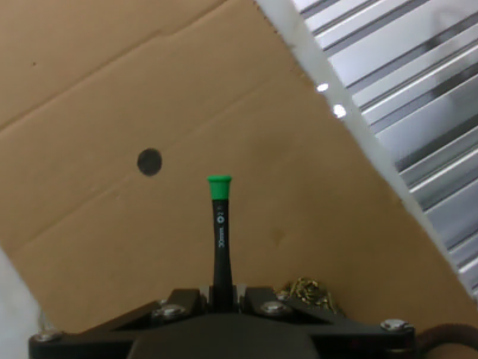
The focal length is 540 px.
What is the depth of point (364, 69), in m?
0.48
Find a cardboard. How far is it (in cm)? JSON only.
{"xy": [86, 81], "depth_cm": 45.0}
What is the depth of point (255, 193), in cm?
45.2
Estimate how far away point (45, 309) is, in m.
0.43
